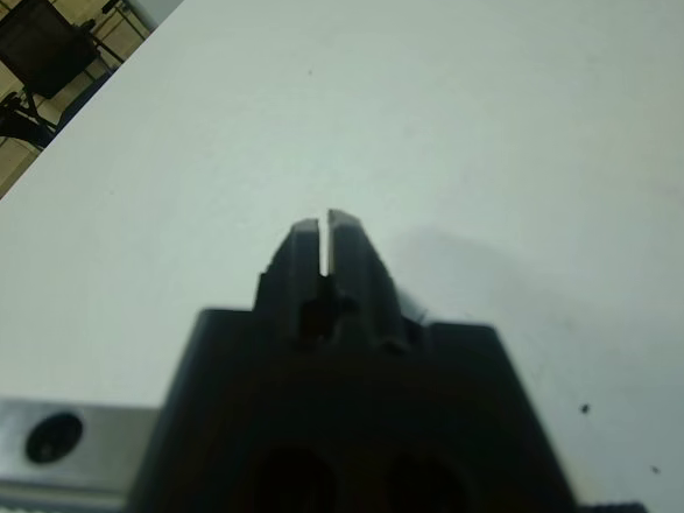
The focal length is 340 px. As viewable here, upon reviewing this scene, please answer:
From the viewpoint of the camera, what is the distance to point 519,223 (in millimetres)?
117

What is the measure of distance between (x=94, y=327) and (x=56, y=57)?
2.352 metres

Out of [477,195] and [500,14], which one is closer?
[477,195]

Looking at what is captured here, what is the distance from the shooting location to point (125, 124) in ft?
1.107

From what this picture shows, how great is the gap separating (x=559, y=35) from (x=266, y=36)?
0.731 feet

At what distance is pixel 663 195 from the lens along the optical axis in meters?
0.102

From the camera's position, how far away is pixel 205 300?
0.539ft

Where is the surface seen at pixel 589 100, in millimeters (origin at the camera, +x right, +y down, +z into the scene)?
(89, -56, 128)

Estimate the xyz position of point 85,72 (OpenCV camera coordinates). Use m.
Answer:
(-1.559, -1.119, 1.986)

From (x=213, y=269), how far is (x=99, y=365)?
0.266ft

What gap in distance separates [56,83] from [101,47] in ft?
1.075

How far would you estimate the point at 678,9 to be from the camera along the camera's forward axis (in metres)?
0.129

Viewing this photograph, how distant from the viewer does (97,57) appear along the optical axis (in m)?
1.865

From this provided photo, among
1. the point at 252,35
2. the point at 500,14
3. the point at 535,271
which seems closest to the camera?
the point at 535,271

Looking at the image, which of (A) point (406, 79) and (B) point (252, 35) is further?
(B) point (252, 35)

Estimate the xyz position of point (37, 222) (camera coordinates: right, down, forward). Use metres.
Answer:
(-0.302, -0.034, 0.324)

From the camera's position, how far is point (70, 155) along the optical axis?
375 mm

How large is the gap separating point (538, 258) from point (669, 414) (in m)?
0.048

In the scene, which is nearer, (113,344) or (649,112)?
(649,112)

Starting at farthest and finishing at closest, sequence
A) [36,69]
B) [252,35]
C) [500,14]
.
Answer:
[36,69] > [252,35] > [500,14]

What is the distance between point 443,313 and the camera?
11.4cm

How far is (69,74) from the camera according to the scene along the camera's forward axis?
1.809m

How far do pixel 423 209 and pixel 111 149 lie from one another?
327 millimetres
